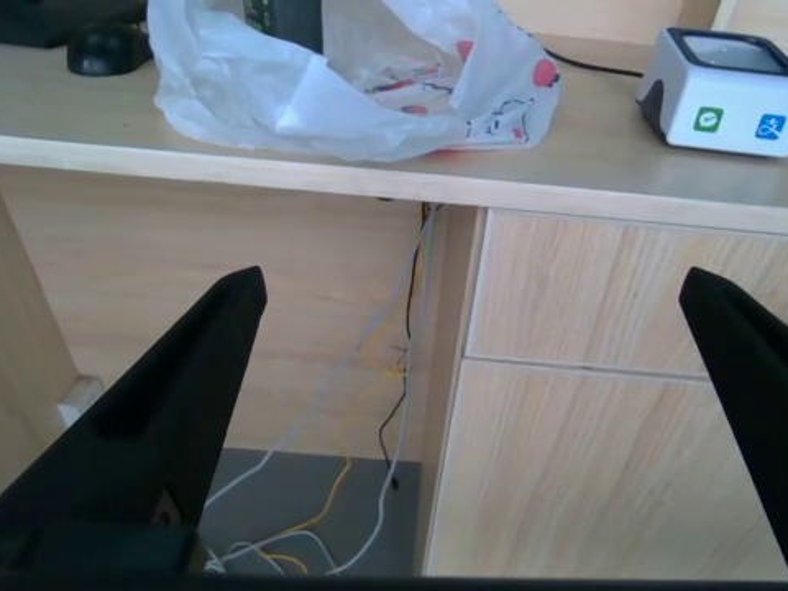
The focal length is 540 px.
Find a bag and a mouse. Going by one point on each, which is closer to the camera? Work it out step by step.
Bag: at (432, 79), depth ≈ 46.1 cm
Mouse: at (107, 50), depth ≈ 41.8 cm
Compare the depths: 41.8 < 46.1
Closer: mouse
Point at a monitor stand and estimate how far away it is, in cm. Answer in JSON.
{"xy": [35, 23], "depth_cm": 49.7}
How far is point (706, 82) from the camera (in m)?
0.370
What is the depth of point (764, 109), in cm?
37.7
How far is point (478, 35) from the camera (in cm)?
40.3
